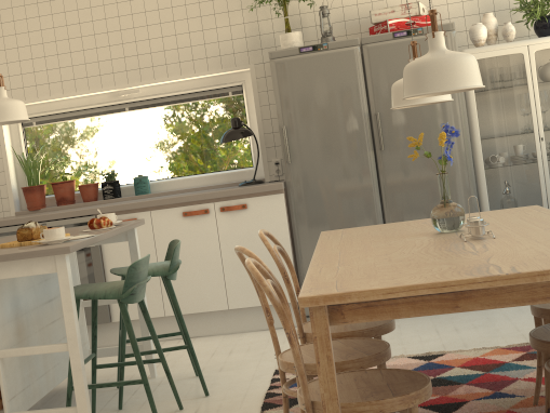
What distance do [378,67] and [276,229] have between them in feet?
3.90

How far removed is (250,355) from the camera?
18.0ft

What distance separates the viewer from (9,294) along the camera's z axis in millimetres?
4129

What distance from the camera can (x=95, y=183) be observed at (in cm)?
675

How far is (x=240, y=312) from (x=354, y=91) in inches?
62.4

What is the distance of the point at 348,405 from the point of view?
2.65m

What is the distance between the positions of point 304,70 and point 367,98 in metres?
0.52

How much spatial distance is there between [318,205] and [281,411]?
212cm

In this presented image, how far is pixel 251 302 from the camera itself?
20.2 ft

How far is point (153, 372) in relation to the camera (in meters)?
5.17

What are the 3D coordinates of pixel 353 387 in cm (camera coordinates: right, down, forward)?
(23, 52, 282)

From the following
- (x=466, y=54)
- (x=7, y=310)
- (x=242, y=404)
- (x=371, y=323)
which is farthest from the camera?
(x=242, y=404)

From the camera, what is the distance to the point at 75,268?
5138 mm

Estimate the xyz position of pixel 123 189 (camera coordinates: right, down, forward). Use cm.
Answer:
(-109, -12, 687)

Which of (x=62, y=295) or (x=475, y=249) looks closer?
(x=475, y=249)

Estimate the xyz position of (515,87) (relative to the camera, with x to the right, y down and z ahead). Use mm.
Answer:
(1458, -729, 6034)

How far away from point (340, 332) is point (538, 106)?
2935 millimetres

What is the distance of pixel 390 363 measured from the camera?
4.84 meters

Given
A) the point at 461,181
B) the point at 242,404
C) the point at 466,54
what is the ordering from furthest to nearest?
1. the point at 461,181
2. the point at 242,404
3. the point at 466,54

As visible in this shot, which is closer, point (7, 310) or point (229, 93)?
point (7, 310)

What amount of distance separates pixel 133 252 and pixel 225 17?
7.10ft

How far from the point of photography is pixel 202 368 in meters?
5.30

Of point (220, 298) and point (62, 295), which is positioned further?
point (220, 298)
